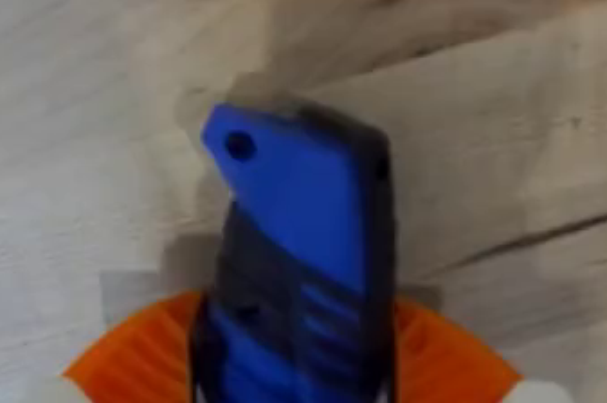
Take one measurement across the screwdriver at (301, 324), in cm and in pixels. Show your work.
Actual size: about 4.9 cm
Edges: (206, 322), (391, 326)
Size in the image = sqrt((391 - 206)^2 + (326 - 322)^2) = 185 px
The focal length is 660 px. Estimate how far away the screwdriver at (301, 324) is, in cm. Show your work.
Distance from the camera = focal length * actual size / size in the image = 660 * 4.9 / 185 = 17.5 cm
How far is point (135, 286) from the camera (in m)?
0.19
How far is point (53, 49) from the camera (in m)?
0.16
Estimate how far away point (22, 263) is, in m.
0.19
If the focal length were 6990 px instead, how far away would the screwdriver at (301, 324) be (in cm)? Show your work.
Distance from the camera = focal length * actual size / size in the image = 6990 * 4.9 / 185 = 185.1 cm
